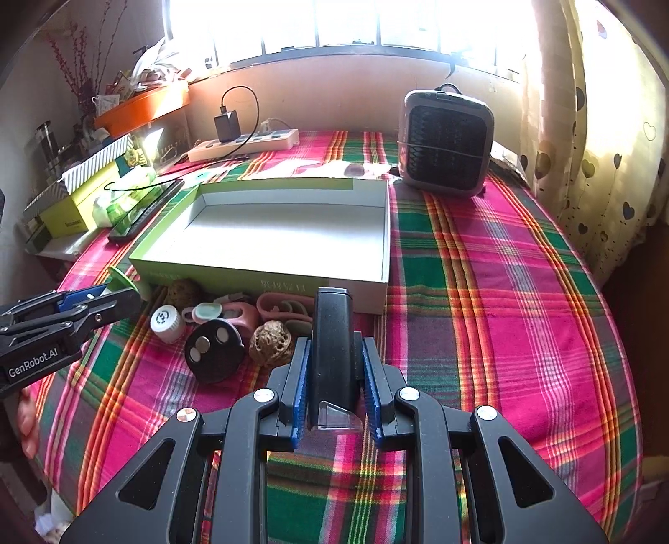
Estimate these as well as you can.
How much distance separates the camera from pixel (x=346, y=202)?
Pixel (x=346, y=202) sits 27.7 cm from the camera.

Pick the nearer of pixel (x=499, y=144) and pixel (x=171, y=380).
From the camera's viewpoint, the closer of pixel (x=499, y=144) and pixel (x=171, y=380) is pixel (x=171, y=380).

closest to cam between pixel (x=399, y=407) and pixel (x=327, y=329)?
Of pixel (x=399, y=407) and pixel (x=327, y=329), the one in front from the camera's view is pixel (x=399, y=407).

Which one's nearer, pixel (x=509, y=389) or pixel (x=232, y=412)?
Of pixel (x=509, y=389) and pixel (x=232, y=412), the shallower in depth is pixel (x=232, y=412).

